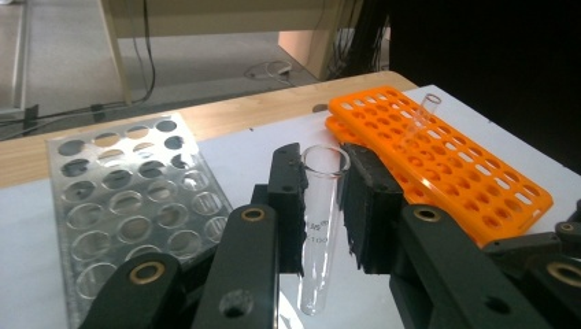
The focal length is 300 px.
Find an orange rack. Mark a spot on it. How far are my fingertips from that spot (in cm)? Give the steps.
Where the fingertips would meet: pixel (315, 184), depth ≈ 11.4 cm
Orange rack: pixel (444, 158), depth ≈ 32.9 cm
Ahead = object depth − fingertip depth = 32.9 − 11.4 = 21.5 cm
Right of the fingertips ≈ 16.2 cm
Down from the fingertips ≈ -1.5 cm
Distance = √(ahead² + right² + down²) = √(21.5² + 16.2² + (-1.5)²) = 27.0 cm
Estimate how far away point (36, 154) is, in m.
0.334
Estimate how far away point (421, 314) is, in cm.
6.7
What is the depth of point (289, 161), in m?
0.098
